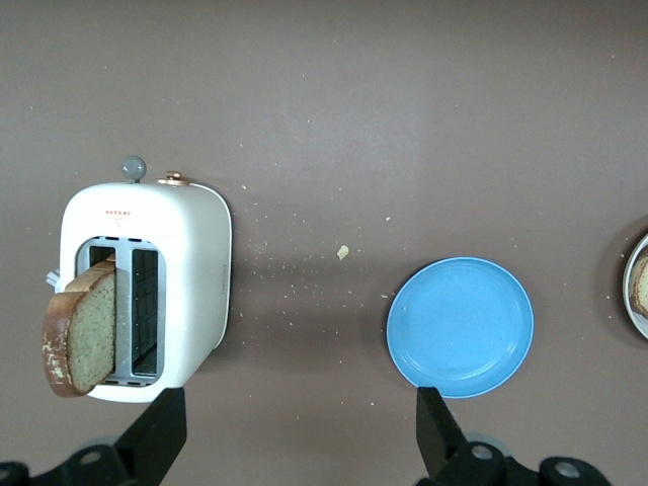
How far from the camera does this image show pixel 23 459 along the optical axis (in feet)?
1.896

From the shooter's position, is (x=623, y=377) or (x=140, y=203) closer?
(x=140, y=203)

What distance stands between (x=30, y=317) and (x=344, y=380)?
1.484 feet

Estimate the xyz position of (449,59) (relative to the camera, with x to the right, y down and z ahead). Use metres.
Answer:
(0.156, -0.241, 0.499)

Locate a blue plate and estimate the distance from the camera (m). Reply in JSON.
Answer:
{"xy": [461, 326], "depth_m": 0.542}

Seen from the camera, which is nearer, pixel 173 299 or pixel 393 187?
pixel 173 299

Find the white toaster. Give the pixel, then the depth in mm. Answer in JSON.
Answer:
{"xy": [153, 244], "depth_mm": 371}

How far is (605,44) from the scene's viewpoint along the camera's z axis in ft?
1.624

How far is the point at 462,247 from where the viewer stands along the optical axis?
0.533 m

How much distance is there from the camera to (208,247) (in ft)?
1.394

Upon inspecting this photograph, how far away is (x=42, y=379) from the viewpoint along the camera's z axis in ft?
1.842

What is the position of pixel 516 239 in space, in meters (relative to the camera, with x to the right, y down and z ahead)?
(0.258, -0.011, 0.531)

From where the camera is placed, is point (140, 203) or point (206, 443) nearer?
point (140, 203)

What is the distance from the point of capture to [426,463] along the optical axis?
135 millimetres

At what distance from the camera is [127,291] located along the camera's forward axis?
0.380 metres

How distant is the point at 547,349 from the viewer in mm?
552

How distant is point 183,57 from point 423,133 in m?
0.324

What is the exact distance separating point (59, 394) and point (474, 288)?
0.478 meters

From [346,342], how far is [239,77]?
1.255 feet
